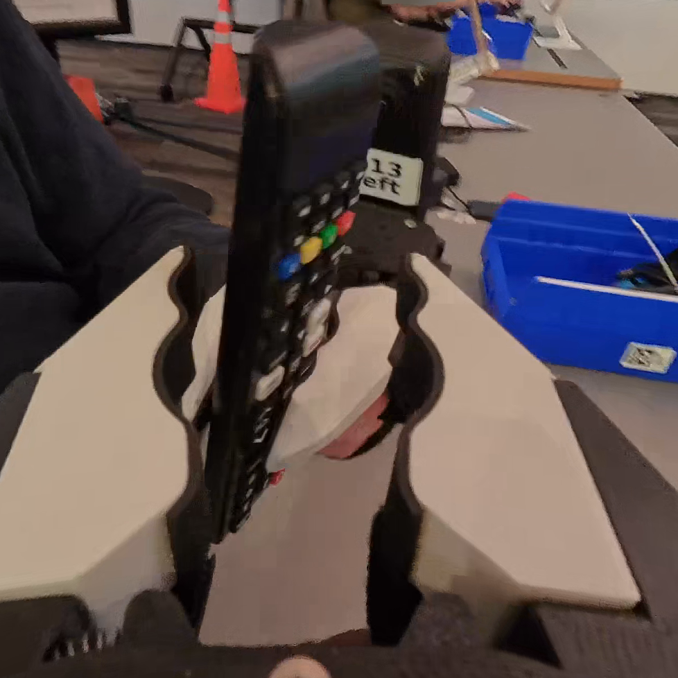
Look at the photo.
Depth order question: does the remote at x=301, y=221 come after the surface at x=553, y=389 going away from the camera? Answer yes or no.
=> yes
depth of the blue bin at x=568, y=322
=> 0.576m
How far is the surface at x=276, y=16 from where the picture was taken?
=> 4.440m
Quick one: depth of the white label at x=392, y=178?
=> 0.259m
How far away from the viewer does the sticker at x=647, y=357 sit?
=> 0.592m
